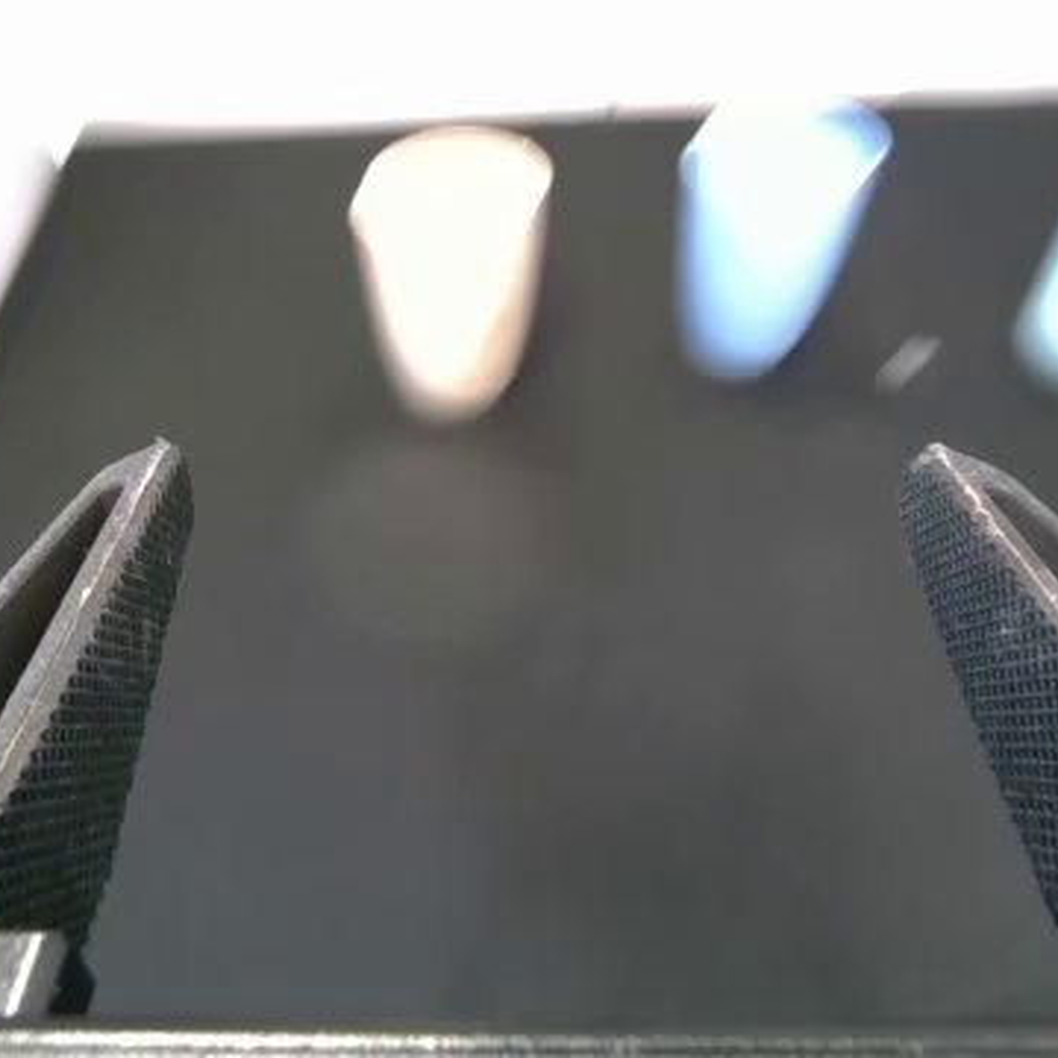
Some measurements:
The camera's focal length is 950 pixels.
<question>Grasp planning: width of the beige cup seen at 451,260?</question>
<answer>A grasp on the beige cup seen at 451,260 requires a jaw opening of about 7.9 cm.</answer>
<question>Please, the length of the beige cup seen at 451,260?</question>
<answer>The length of the beige cup seen at 451,260 is about 13.1 cm.</answer>
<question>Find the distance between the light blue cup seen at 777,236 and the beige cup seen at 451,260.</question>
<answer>The light blue cup seen at 777,236 and the beige cup seen at 451,260 sit about 14.2 cm from each other.</answer>
